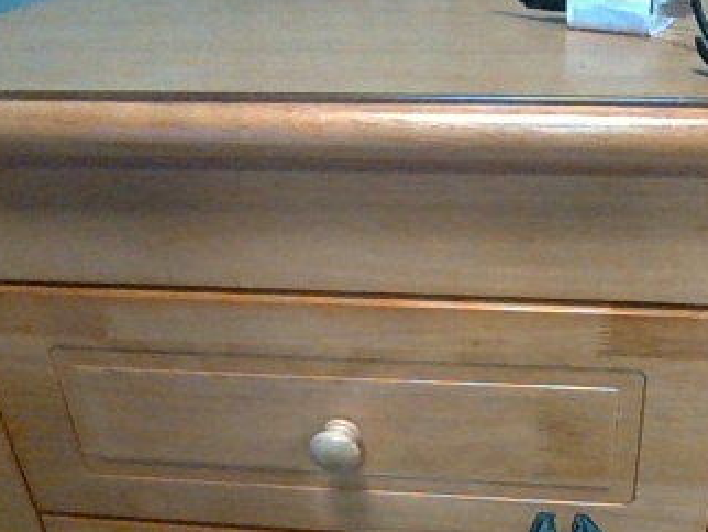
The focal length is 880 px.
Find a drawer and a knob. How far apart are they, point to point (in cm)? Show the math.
Drawer: at (163, 405), depth ~ 43.6 cm
Knob: at (339, 438), depth ~ 41.4 cm
Gap in the image plane ~ 9.2 cm
Depth gap = 43.6 - 41.4 = 2.2 cm
Total distance = sqrt(gap in the image plane**2 + depth gap**2) = sqrt(9.2**2 + 2.2**2) = 9.5 cm
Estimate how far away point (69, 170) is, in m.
0.375
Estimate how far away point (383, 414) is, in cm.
42.4
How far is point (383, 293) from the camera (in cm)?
39.7
